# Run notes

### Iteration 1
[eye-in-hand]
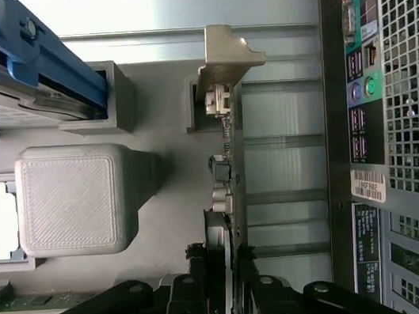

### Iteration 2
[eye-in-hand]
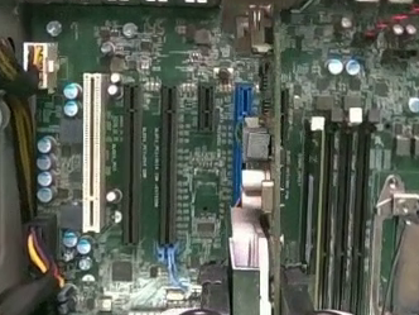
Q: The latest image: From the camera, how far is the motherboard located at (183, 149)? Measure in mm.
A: 279 millimetres
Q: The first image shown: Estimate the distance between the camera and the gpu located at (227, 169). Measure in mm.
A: 147 millimetres
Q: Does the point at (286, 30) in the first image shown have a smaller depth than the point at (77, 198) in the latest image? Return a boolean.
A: true
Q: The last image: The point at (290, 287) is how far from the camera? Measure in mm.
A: 132 millimetres
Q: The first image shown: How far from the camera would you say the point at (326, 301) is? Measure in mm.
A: 93 millimetres
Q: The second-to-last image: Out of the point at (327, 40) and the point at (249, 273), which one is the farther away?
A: the point at (327, 40)
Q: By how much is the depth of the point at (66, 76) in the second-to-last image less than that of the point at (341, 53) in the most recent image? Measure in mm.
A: 151 millimetres
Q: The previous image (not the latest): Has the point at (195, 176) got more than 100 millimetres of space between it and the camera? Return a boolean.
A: true
